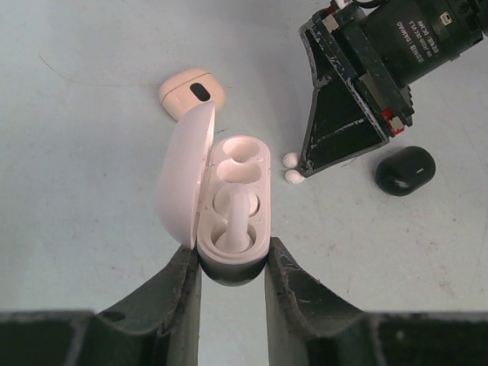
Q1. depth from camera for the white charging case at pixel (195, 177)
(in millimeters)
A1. The white charging case at pixel (195, 177) sits about 120 millimeters away.

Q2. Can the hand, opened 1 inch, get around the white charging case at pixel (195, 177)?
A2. No

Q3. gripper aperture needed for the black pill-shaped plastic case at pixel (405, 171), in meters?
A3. About 0.037 meters.

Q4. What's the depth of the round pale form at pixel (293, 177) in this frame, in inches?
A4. Estimated at 12.7 inches.

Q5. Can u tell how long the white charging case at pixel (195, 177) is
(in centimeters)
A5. 6.4 centimeters end to end.

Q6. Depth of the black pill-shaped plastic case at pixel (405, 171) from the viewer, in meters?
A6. It's about 0.339 meters away.

